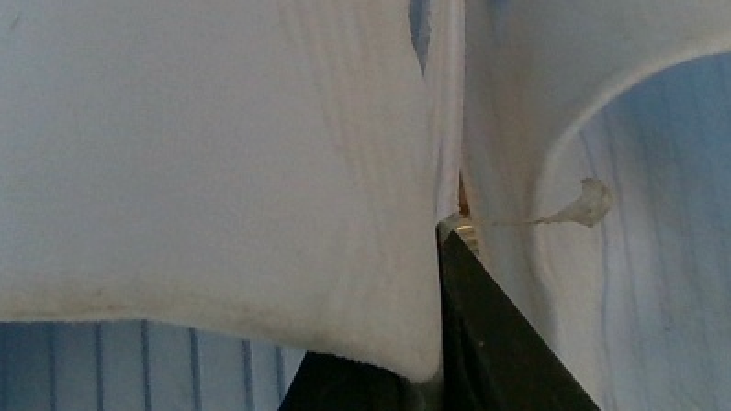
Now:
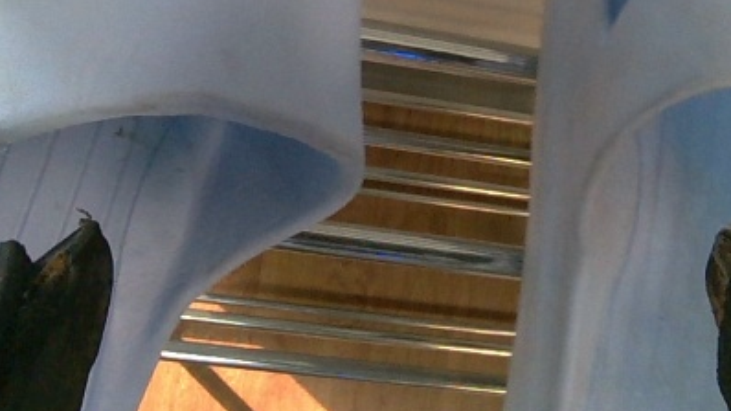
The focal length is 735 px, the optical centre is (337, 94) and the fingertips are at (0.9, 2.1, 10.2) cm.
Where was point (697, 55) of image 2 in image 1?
[610, 37]
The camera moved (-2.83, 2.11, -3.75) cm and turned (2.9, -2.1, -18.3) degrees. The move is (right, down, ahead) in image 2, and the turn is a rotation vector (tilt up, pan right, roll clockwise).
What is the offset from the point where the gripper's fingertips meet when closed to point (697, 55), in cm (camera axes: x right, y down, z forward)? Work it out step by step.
Match in image 1: (610, 37)
Lens distortion: small
Without the rotation = (610, 37) rotated by (-2.9, 2.1, 18.3) degrees = (639, 167)
Parallax in y = 167 - 55 = 112 px
Pixels from centre = 167 - 94 = 73 px
Depth = (focal length * move down - pixels from centre * move ahead) / parallax = (735 * 2.11 - 73 * (-3.75)) / 112 = (1550.85 - (-273.75)) / 112 = 1824.6 / 112 = 16.3 cm
Right of the camera = (x - centre x) * depth / focal length = (697 - 337) * 16.3 / 735 = 8.0 cm
Down from the camera = (y - centre y) * depth / focal length = (55 - 94) * 16.3 / 735 = -0.9 cm
Offset = (right, down, depth) - fingertips = (8.0, -0.9, 16.3) - (0.9, 2.1, 10.2) = (7.1, -3.0, 6.1) cm
Is that point where the fingertips would close? no
